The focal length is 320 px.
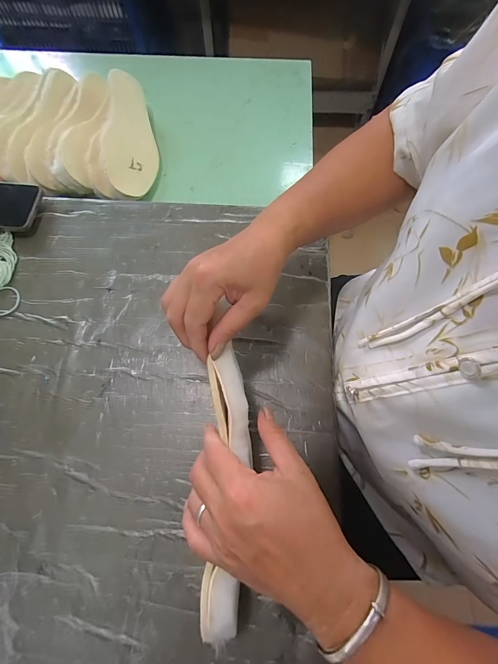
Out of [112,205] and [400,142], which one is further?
[112,205]

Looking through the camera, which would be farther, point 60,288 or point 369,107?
point 369,107

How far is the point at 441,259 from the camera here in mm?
215

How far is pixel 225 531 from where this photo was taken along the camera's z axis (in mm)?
236

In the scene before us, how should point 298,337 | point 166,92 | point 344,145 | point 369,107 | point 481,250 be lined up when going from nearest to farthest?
point 481,250, point 344,145, point 298,337, point 166,92, point 369,107

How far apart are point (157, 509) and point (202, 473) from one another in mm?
112

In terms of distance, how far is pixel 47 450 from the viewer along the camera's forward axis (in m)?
0.357

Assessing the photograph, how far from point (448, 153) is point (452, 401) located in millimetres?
177

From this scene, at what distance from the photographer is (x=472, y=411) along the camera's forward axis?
20.6 cm

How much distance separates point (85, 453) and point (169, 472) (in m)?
0.094

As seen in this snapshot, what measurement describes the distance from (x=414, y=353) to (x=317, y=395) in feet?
0.497

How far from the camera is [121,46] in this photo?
118.0 centimetres

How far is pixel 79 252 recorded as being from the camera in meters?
0.430

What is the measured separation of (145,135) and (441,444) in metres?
0.595

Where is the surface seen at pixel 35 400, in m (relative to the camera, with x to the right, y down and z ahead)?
(-0.246, 0.074, 0.372)

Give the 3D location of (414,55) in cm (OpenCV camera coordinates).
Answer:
(64.7, -109.2, 114.6)

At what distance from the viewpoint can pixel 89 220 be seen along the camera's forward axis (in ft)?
1.452

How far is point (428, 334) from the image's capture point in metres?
0.229

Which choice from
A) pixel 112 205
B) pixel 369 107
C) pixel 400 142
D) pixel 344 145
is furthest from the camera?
pixel 369 107

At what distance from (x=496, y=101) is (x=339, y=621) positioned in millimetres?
328

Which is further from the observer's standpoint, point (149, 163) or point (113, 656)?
point (149, 163)

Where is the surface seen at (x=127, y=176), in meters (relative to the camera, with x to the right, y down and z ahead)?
(-0.194, -0.251, 0.477)

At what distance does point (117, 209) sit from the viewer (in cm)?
44.6
